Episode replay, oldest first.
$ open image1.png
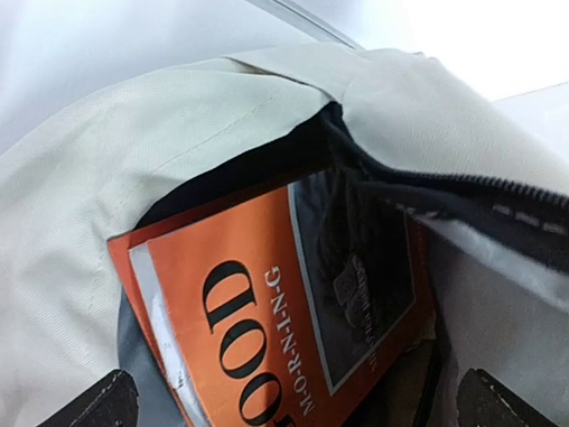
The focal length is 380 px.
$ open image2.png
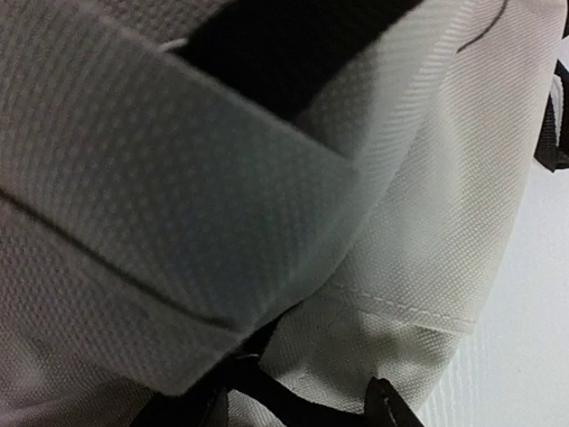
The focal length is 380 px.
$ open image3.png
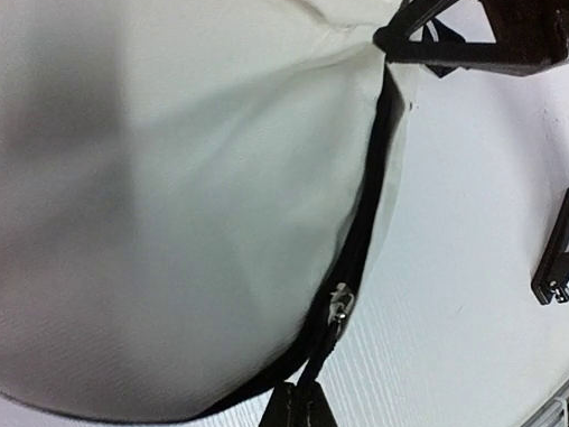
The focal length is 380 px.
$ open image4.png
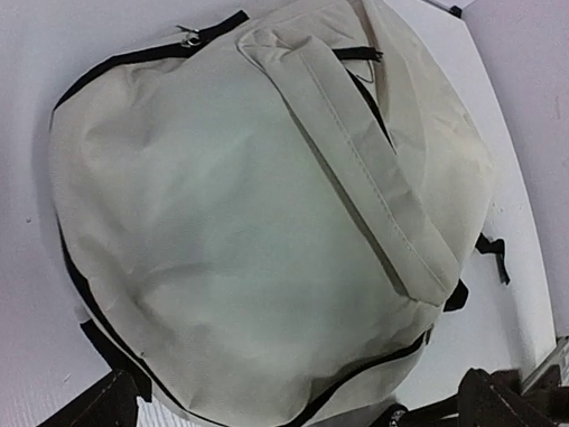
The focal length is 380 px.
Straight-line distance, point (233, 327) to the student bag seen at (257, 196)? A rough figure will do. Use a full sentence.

The 3D distance between point (233, 327) and the student bag seen at (257, 196) comes to 8 cm.

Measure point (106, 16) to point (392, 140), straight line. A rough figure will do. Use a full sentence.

Going straight from point (106, 16) to point (392, 140) covers 28 cm.

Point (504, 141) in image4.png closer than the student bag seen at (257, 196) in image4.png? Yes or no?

no

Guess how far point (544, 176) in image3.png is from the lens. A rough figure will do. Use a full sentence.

From the look of it, point (544, 176) in image3.png is 33 cm from the camera.

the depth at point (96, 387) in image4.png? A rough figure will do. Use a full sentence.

Point (96, 387) in image4.png is at a depth of 8 cm.

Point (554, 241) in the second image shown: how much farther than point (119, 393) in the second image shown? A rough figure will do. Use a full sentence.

The extra depth of point (554, 241) in the second image shown over point (119, 393) in the second image shown is 8 cm.

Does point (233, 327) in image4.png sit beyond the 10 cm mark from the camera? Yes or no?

yes

